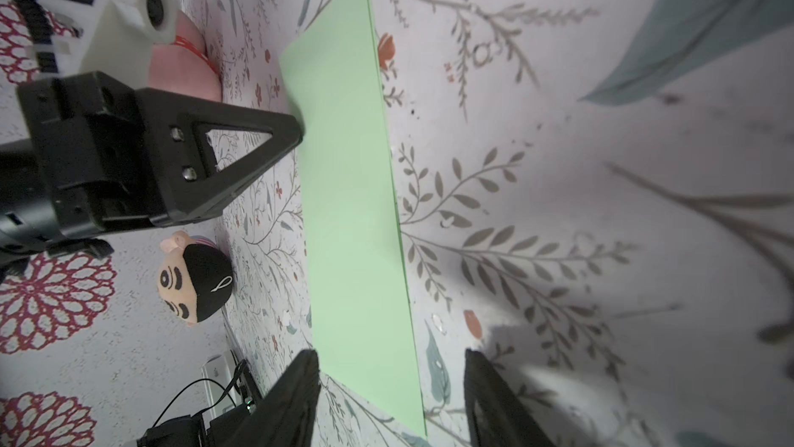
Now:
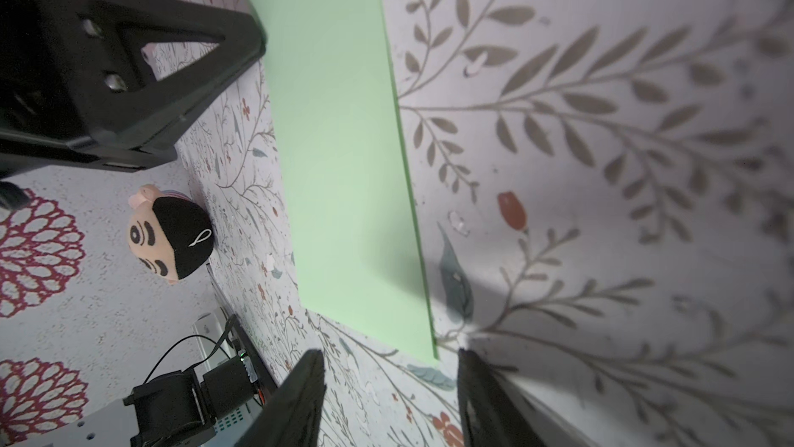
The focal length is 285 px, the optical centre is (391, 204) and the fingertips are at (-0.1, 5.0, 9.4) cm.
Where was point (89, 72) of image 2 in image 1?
[172, 168]
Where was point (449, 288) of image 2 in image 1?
[433, 372]
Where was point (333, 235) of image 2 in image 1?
[344, 309]
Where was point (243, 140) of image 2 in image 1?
[273, 211]
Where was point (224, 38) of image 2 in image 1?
[271, 133]
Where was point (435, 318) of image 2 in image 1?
[423, 394]
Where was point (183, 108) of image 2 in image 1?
[234, 188]
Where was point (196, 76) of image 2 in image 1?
[248, 165]
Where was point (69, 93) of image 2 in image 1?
[157, 185]
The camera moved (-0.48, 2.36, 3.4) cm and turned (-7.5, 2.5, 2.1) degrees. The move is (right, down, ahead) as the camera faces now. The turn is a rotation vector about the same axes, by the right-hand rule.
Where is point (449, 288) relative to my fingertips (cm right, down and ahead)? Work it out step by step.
Match in image 1: (433, 372)
Lens distortion: small, but non-square pixels can throw off triangulation
Depth ≈ 9.5 cm
Right of the camera ≈ 1.9 cm
Down from the camera ≈ 2.6 cm
From the fingertips = (right, down, depth) - fingertips = (1.9, 2.6, 9.5) - (-0.1, 5.0, 9.4) = (2.0, -2.4, 0.1) cm
Would closing now pinch that exact spot? no
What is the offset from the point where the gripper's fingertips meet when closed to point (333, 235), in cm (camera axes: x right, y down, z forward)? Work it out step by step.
Match in image 1: (344, 309)
Lens distortion: small, but non-square pixels can throw off triangulation
Depth ≈ 14.7 cm
Right of the camera = (x - centre x) * depth / focal length = (333 - 391) * 14.7 / 285 = -3.0 cm
Down from the camera = (y - centre y) * depth / focal length = (235 - 204) * 14.7 / 285 = 1.6 cm
From the fingertips = (right, down, depth) - fingertips = (-3.0, 1.6, 14.7) - (-0.1, 5.0, 9.4) = (-2.9, -3.4, 5.3) cm
Would closing now pinch that exact spot? no
